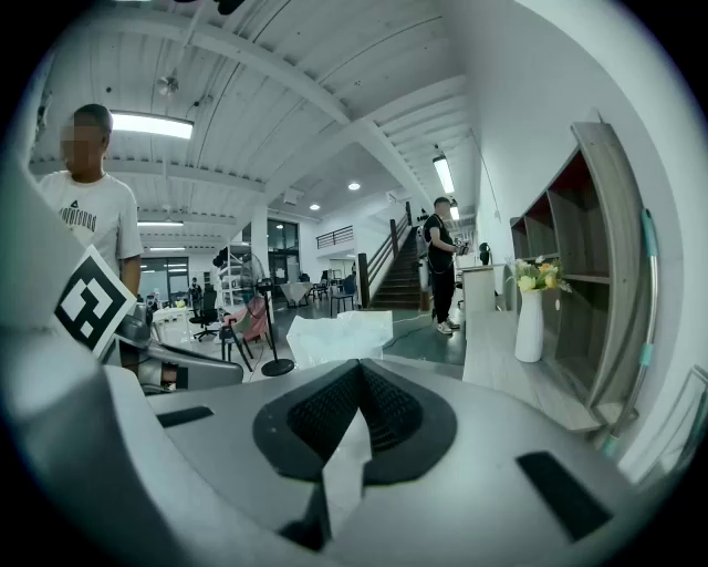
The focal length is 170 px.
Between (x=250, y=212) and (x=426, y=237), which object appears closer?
(x=426, y=237)

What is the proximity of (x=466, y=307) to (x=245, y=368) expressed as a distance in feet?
8.669

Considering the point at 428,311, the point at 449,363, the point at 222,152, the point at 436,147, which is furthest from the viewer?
the point at 428,311

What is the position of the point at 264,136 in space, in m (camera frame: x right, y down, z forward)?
(-1.173, -1.796, 1.554)

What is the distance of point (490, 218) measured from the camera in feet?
6.548

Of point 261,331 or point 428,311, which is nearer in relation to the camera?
point 261,331

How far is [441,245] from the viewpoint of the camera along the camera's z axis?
1675 millimetres

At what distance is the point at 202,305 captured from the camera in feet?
9.967

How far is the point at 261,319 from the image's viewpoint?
225.2 cm

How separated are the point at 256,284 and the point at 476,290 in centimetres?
231.2

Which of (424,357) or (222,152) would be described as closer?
(424,357)

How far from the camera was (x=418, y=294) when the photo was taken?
3444mm

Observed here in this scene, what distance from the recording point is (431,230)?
172.0 centimetres

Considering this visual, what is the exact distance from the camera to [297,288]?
442.5 centimetres

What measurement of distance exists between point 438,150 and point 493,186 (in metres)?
1.119

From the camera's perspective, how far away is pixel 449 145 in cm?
188.4

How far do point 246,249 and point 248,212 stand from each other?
0.861 meters

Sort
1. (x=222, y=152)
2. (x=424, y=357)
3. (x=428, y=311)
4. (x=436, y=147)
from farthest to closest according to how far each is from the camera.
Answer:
(x=428, y=311) > (x=436, y=147) > (x=222, y=152) > (x=424, y=357)

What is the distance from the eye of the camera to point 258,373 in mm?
1646

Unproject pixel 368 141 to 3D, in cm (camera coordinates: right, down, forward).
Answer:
(12.3, -165.3, 165.9)

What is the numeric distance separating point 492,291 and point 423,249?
0.891m

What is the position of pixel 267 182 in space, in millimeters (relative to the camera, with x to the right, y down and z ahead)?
(-1600, -1714, 2479)

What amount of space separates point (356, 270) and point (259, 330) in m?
2.377
